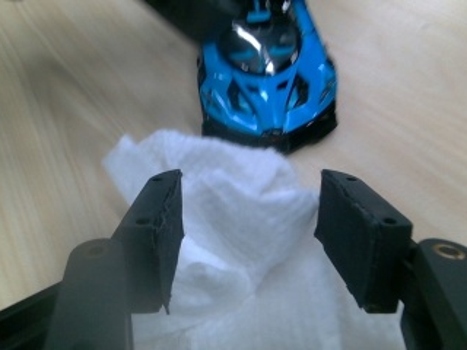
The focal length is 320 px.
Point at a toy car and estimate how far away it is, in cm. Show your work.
Location: (267, 78)
Endpoints: (199, 76), (334, 76)
Size in pixels = 334 - 199 = 135 px
Physical size ≈ 6.4 cm
Distance = focal length · physical size / size in pixels = 320 · 6.4 / 135 = 15.2 cm
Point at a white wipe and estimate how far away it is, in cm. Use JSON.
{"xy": [260, 298], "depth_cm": 9.7}
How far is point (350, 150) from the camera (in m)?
0.151
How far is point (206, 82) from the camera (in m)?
0.153
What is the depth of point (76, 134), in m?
0.174
